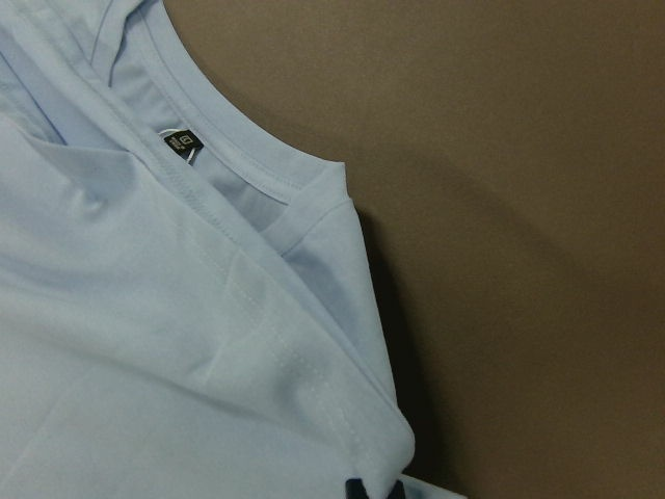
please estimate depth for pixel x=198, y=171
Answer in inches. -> Depth: 10.3 inches.
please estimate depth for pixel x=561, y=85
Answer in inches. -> Depth: 8.3 inches.
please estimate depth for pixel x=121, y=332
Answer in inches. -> Depth: 9.4 inches.
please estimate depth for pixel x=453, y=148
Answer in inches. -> Depth: 8.7 inches.
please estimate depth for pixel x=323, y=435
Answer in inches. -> Depth: 7.3 inches.
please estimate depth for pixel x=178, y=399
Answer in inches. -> Depth: 8.7 inches.
